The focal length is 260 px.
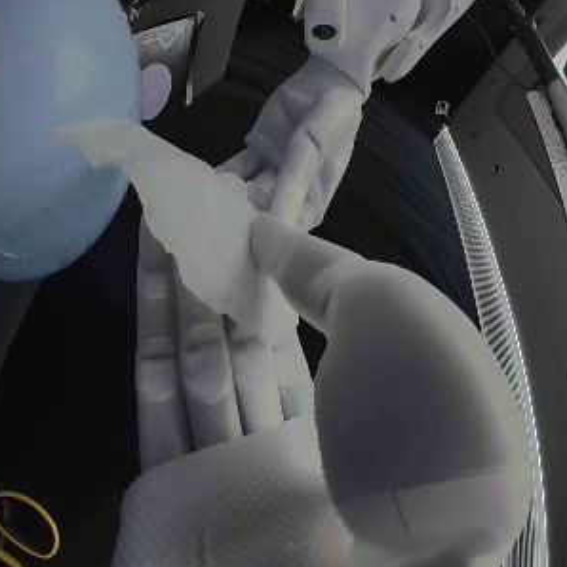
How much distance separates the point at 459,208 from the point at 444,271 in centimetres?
79.2

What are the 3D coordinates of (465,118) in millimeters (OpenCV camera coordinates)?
(1713, -1346, 1888)

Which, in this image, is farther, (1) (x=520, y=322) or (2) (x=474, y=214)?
(2) (x=474, y=214)

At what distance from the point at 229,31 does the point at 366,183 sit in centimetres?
100.7

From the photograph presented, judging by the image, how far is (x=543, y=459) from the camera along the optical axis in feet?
2.164

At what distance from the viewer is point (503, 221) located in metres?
1.274

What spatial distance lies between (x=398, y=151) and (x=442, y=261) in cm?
84.5

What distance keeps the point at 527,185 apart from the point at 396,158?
3.120 ft

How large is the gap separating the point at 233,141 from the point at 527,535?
189.0 cm

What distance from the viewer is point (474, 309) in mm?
1264

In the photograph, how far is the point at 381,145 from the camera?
5.431 feet

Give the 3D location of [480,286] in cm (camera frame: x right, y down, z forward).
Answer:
(126.3, 0.2, 132.4)

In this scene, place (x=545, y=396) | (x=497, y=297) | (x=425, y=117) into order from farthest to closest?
1. (x=425, y=117)
2. (x=497, y=297)
3. (x=545, y=396)

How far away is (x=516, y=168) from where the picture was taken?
1.211m

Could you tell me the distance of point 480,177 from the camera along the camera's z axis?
1.572 metres

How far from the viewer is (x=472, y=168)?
167.5 centimetres

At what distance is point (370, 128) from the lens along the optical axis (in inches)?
66.75

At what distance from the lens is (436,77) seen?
6.505 ft

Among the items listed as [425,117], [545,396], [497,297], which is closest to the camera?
[545,396]

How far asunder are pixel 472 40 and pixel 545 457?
287.0cm

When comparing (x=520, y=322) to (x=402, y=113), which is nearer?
(x=520, y=322)

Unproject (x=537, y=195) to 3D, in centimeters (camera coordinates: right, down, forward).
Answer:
(152.5, -47.4, 101.9)

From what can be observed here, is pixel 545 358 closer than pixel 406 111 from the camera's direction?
Yes
